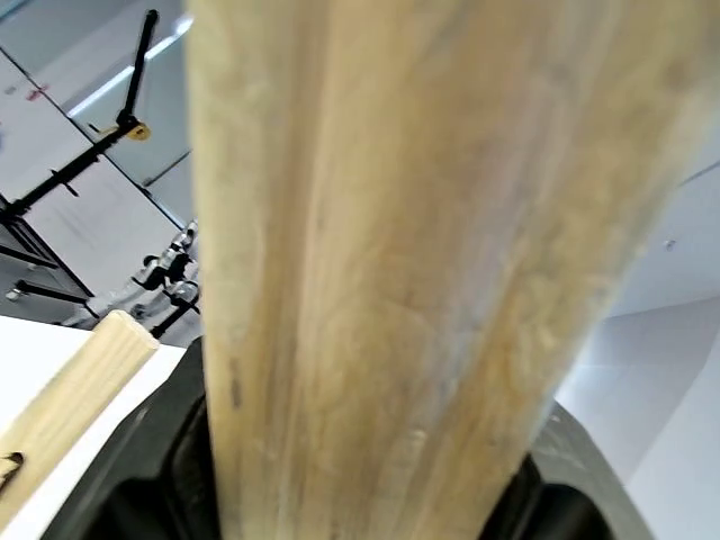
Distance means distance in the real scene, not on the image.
Distance (pixel x=506, y=397, pixel x=438, y=164)	0.044 metres
straight-line distance pixel x=412, y=146 to pixel x=385, y=129	0.006 metres
spatial distance pixel x=608, y=81 to pixel x=348, y=267	0.052 metres
pixel x=348, y=267 depth value	0.061 metres
pixel x=478, y=183 z distance from camera	0.056 metres
pixel x=385, y=129 range from camera	0.059 metres
pixel x=506, y=397 z-depth	0.065 metres
